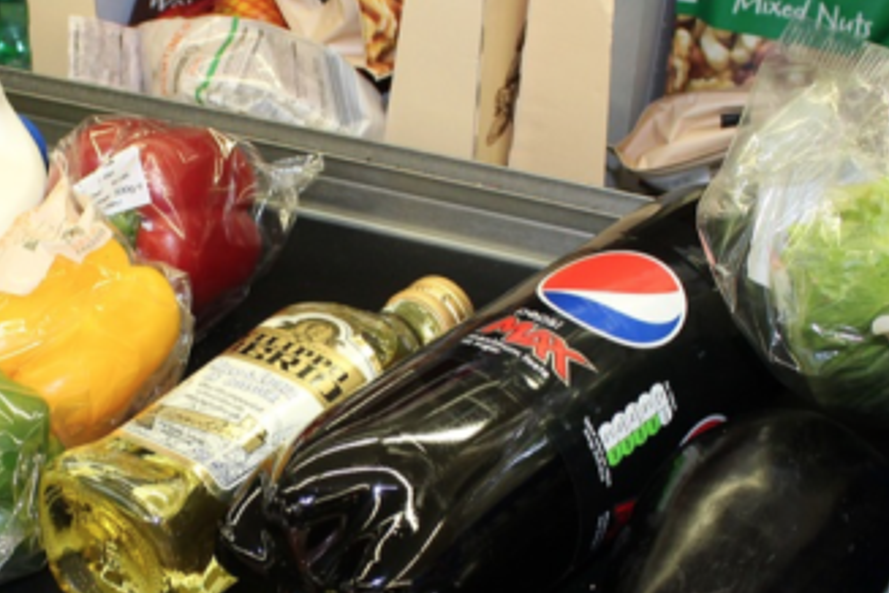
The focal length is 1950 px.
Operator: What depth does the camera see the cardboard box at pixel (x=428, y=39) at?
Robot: about 1067 millimetres
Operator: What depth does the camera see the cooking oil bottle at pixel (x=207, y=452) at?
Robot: about 816 millimetres
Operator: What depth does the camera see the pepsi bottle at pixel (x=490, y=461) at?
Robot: about 761 millimetres
